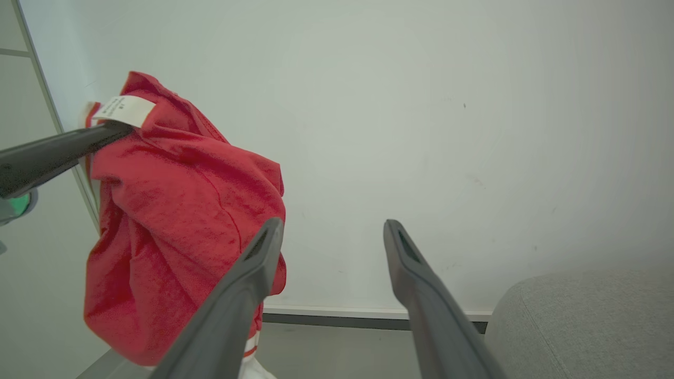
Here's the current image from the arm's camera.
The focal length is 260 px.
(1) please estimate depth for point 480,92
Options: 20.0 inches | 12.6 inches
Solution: 20.0 inches
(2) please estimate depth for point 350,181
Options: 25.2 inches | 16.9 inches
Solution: 25.2 inches
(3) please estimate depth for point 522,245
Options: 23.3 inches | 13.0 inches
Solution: 23.3 inches
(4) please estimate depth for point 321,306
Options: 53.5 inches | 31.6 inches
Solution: 31.6 inches
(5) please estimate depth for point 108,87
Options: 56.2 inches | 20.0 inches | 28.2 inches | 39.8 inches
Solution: 28.2 inches
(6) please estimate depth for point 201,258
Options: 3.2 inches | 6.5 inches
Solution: 6.5 inches
